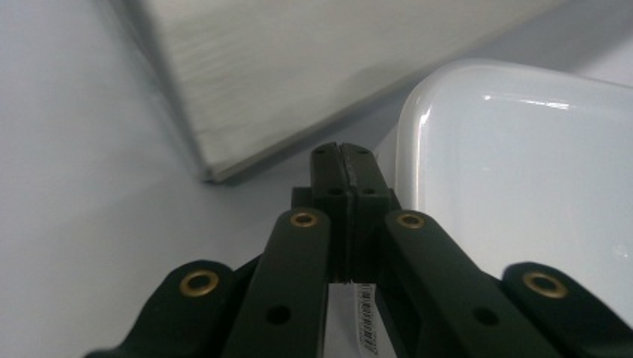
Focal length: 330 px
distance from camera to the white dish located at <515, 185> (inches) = 6.5
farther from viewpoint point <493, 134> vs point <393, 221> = point <493, 134>
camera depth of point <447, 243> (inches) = 2.7
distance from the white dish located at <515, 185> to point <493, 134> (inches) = 1.1
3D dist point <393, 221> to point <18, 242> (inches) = 5.2
